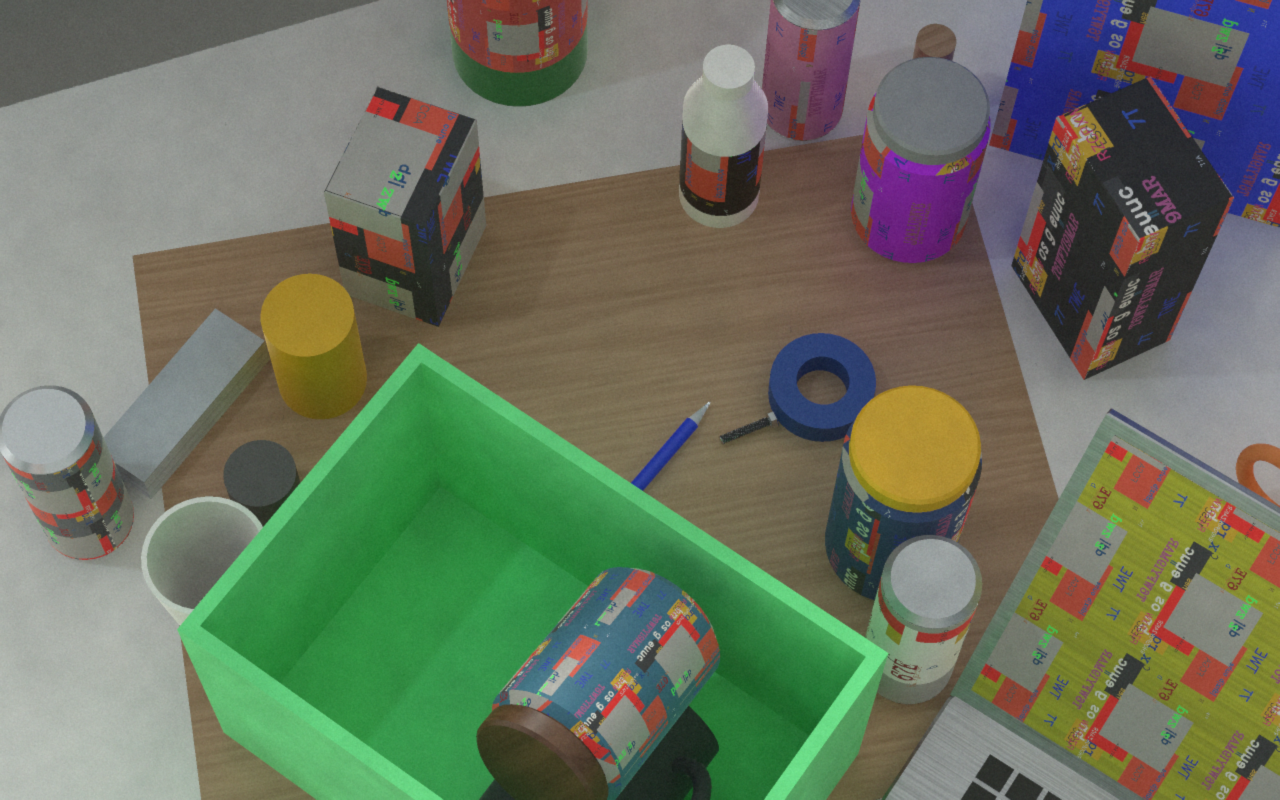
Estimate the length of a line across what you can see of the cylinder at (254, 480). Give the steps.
Real span ≈ 4.2 cm
Opposite edges: (237, 502), (283, 447)
Apparent span = sqrt((283 - 237)^2 + (502 - 447)^2) = 72 px
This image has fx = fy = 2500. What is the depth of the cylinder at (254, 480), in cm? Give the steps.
Depth = focal length * real span / apparent span = 2500 * 4.2 / 72 = 145.8 cm
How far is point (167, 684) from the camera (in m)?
1.433
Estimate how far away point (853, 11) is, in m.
1.478
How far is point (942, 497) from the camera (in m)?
1.329
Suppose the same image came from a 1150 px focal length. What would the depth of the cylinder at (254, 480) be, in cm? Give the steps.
Depth = focal length * real span / apparent span = 1150 * 4.2 / 72 = 67.1 cm
